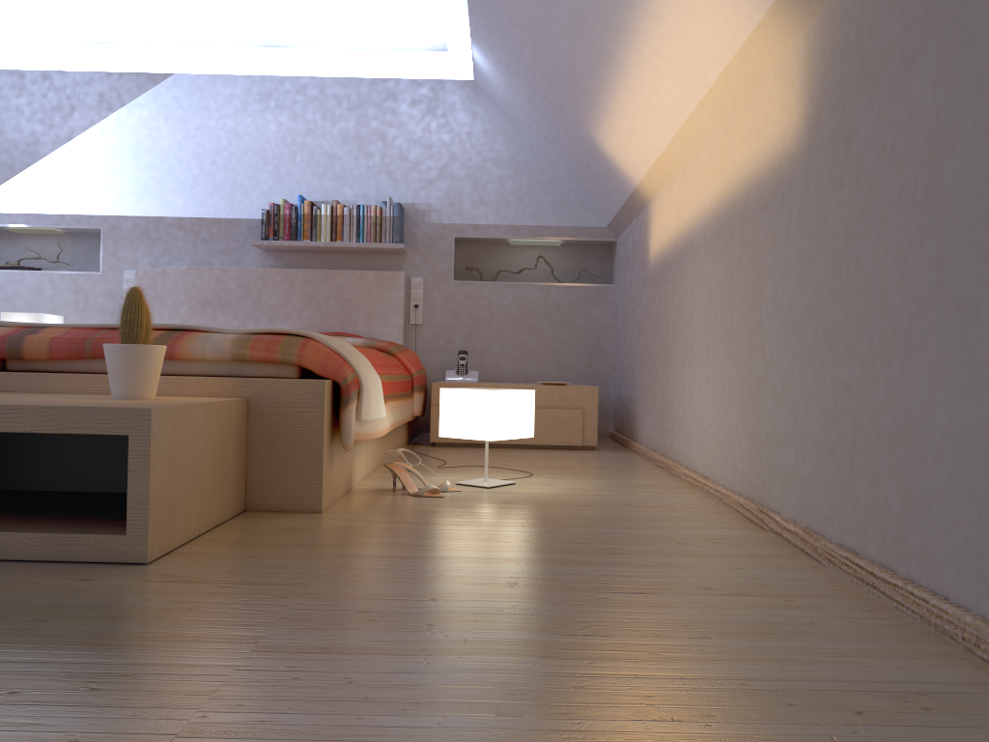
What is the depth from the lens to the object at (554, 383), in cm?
456.8
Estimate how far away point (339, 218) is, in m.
5.158
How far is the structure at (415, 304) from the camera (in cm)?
533.4
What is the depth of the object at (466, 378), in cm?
512.1
